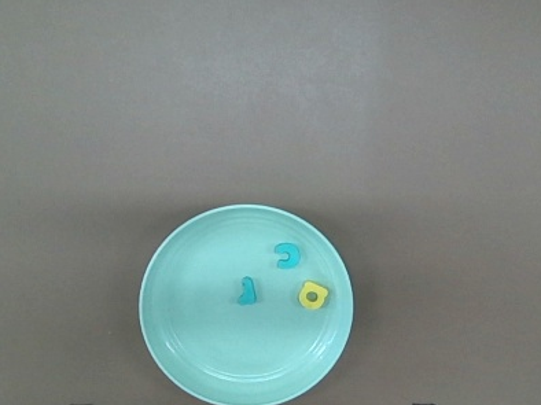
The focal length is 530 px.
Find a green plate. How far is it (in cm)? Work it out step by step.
Position in the image: (239, 356)
Opposite edges: (173, 380), (319, 233)
Span in the image = √((319 − 173)² + (380 − 233)²) = 207 px
Real span ≈ 19.5 cm
Depth = focal length × real span ÷ span in the image = 530 × 19.5 ÷ 207 = 49.9 cm
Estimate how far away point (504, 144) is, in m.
0.507
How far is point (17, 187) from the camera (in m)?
0.488
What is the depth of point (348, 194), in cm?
50.6
